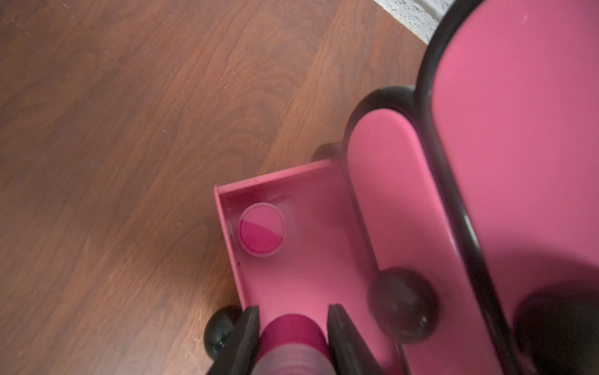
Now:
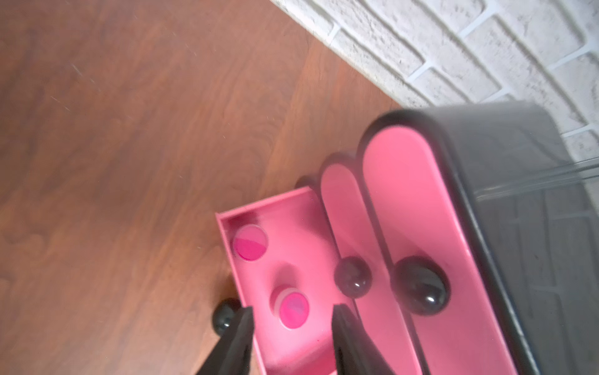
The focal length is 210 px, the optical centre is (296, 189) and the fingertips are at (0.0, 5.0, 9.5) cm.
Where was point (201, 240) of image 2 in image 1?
[182, 214]
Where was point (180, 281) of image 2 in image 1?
[148, 265]
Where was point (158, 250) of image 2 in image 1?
[123, 221]
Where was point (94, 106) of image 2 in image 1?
[63, 35]
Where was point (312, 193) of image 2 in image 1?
[337, 168]
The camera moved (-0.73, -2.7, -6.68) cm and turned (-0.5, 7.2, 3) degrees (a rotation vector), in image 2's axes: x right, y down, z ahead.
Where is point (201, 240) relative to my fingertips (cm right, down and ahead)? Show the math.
Match in image 1: (182, 214)
Lens distortion: small
Corrected for the turn = (182, 214) rotated by (0.5, -7.2, -3) degrees = (147, 221)
Parallax in x = 147 − 201 = -54 px
Pixels from centre = 147 − 296 = -149 px
Depth = (focal length × move right − pixels from centre × move ahead) / parallax = (210 × (-0.73) − (-149) × (-6.68)) / (-54) = (-153.3 − 995.32) / (-54) = -1148.62 / (-54) = 21.3 cm
Right of the camera ≈ -9.7 cm
Down from the camera ≈ 4.8 cm
From the fingertips = (right, down, depth) − fingertips = (-9.7, 4.8, 21.3) − (0.0, 5.0, 9.5) = (-9.7, -0.2, 11.8) cm
Would the fingertips close on that exact spot? no
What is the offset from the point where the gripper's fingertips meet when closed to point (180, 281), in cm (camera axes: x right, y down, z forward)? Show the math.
Match in image 1: (148, 265)
Lens distortion: small
Corrected for the turn = (148, 265) rotated by (0.5, -7.2, -3) degrees = (110, 280)
Parallax in x = 110 − 180 = -70 px
Pixels from centre = 110 − 296 = -186 px
Depth = (focal length × move right − pixels from centre × move ahead) / parallax = (210 × (-0.73) − (-186) × (-6.68)) / (-70) = (-153.3 − 1242.48) / (-70) = -1395.78 / (-70) = 19.9 cm
Right of the camera ≈ -11.0 cm
Down from the camera ≈ 8.1 cm
From the fingertips = (right, down, depth) − fingertips = (-11.0, 8.1, 19.9) − (0.0, 5.0, 9.5) = (-11.0, 3.1, 10.4) cm
Would the fingertips close on that exact spot? no
